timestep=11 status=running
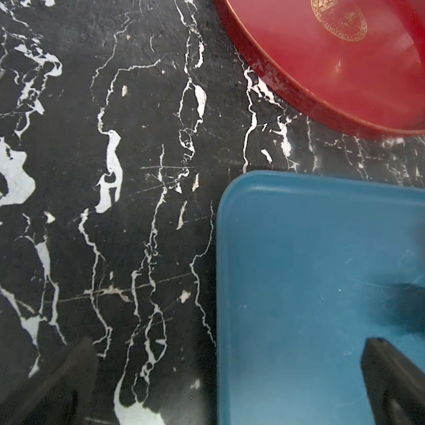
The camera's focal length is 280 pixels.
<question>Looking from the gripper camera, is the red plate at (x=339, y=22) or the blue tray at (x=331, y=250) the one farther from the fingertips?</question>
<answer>red plate</answer>
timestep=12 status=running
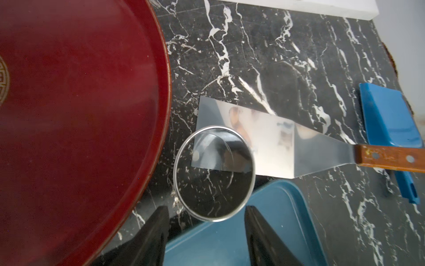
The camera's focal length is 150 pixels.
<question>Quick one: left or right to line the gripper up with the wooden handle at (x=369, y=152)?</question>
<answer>right</answer>
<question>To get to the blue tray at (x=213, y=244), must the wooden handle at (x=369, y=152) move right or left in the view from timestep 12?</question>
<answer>left</answer>
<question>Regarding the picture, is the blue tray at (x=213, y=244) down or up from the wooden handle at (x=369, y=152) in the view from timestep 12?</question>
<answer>down</answer>
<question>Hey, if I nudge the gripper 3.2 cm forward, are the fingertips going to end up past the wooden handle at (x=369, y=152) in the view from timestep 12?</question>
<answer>no</answer>
